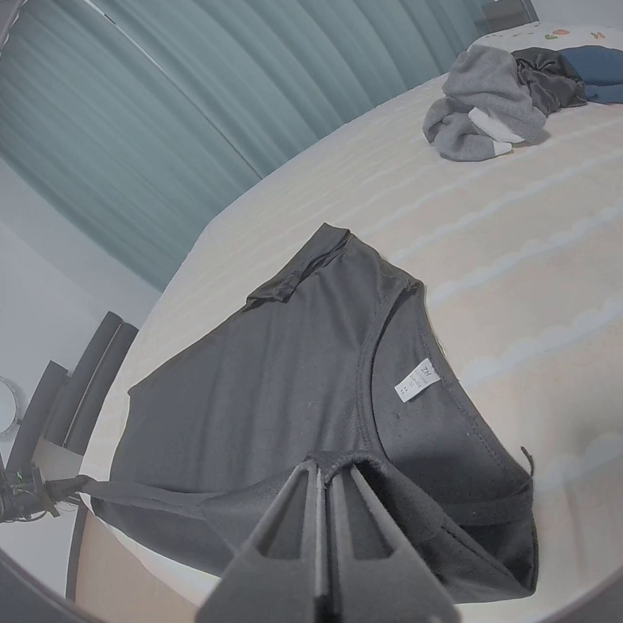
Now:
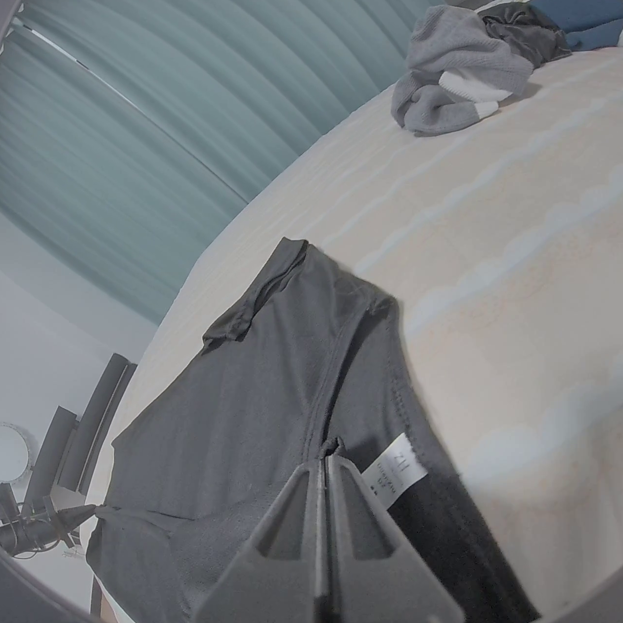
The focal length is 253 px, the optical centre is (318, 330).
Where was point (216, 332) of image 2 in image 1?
[262, 293]
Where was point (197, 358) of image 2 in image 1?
[237, 314]
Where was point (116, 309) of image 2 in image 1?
[115, 268]
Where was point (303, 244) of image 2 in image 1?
[346, 233]
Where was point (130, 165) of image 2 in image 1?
[148, 126]
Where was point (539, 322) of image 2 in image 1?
[506, 306]
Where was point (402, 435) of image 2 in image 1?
[424, 360]
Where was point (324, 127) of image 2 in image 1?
[346, 114]
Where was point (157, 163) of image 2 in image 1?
[175, 126]
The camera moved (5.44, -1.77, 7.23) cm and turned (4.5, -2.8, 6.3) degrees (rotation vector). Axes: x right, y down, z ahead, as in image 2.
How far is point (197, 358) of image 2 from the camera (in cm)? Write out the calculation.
In image 1: (237, 314)
Lens distortion: too large to triangulate
Depth ≈ 32.6 cm
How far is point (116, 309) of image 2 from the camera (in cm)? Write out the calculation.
In image 1: (115, 268)
Lens distortion: too large to triangulate
Depth ≈ 205.0 cm
